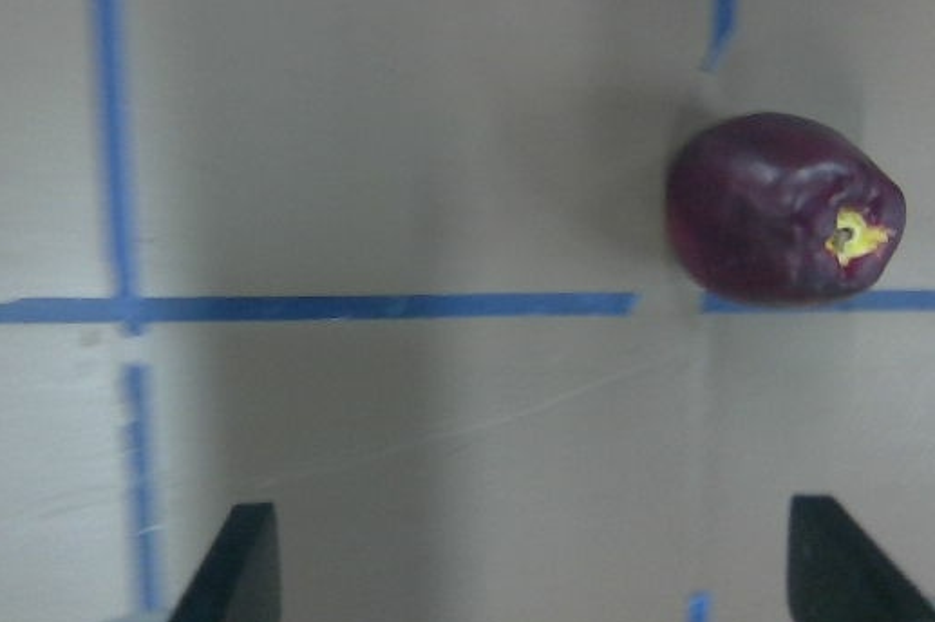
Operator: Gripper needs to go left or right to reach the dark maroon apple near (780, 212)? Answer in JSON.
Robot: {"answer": "right"}
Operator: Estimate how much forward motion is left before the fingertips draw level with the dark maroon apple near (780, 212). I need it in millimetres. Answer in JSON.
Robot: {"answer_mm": 135}
